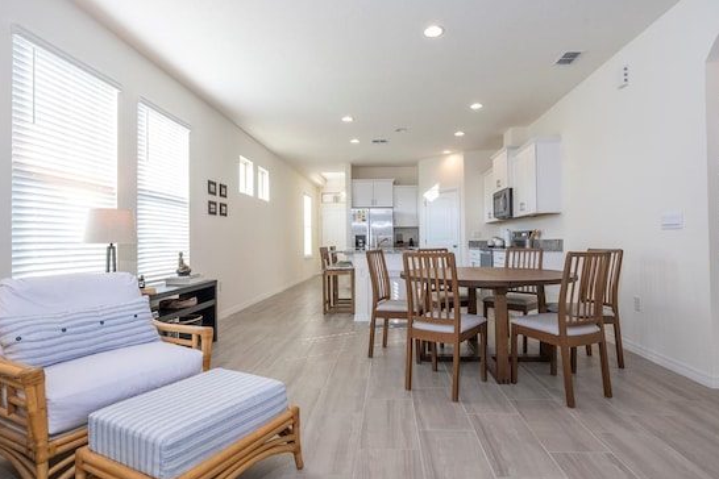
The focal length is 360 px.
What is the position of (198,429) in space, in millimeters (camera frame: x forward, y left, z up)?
(1289, 566, -670)

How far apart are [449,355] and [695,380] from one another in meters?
1.72

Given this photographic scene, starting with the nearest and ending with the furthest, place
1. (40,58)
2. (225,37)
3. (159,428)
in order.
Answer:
(159,428)
(40,58)
(225,37)

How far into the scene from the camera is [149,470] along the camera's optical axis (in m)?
1.21

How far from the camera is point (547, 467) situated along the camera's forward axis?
62.6 inches

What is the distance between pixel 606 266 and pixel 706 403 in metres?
0.98

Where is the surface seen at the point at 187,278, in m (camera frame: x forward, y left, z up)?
(3.53, 1.66, -0.37)

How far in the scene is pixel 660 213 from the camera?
111 inches

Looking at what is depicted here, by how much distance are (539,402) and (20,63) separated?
154 inches

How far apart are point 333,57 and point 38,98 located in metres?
2.24

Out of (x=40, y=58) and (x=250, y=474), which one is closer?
(x=250, y=474)

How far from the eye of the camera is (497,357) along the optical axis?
2.58 m

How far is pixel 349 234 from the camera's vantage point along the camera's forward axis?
26.8ft

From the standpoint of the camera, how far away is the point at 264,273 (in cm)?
649

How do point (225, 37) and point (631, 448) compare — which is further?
point (225, 37)

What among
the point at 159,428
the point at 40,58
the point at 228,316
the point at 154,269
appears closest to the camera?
the point at 159,428

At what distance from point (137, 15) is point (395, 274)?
11.5ft

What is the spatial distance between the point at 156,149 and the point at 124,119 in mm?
513

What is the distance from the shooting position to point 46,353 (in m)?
1.73

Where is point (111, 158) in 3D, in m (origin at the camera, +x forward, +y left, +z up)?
(3.11, 2.11, 0.69)

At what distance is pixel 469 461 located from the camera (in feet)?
5.44

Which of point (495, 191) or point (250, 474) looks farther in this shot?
point (495, 191)

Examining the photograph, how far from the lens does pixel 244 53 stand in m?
3.29
